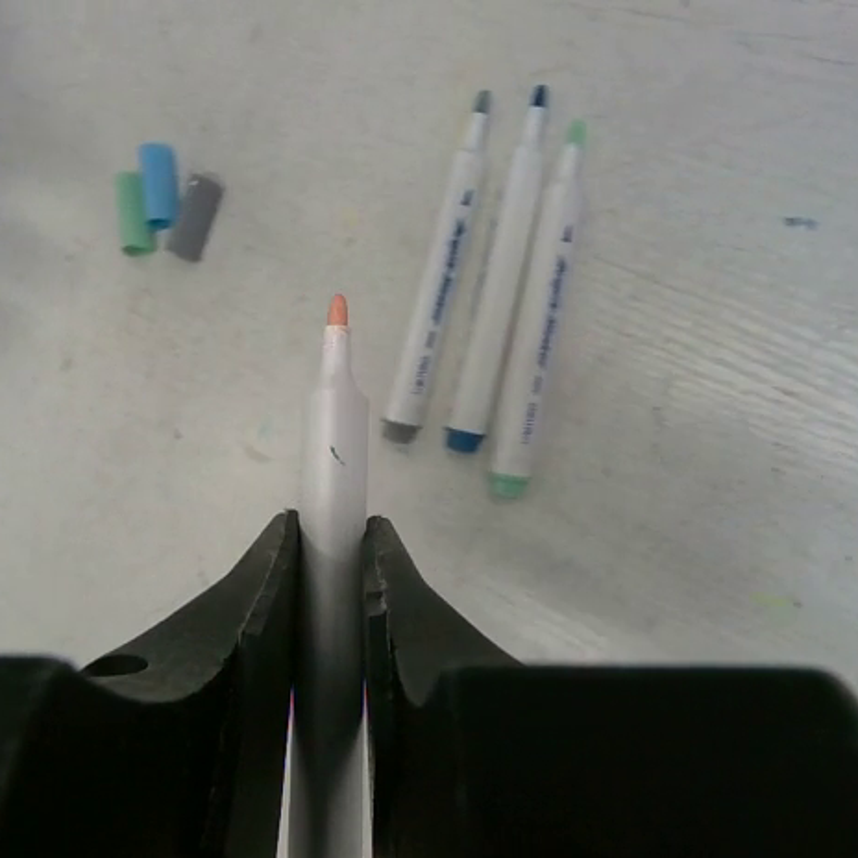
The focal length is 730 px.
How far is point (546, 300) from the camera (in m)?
0.213
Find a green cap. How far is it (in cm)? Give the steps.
Location: (135, 235)
Edge pixels: (126, 173), (139, 253)
Span in the image = √((139 - 126)² + (253 - 173)²) = 81 px
Physical span ≈ 3.2 cm
Distance = focal length · physical span / span in the image = 730 · 3.2 / 81 = 28.8 cm
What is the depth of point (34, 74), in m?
0.313
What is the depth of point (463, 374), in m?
0.223
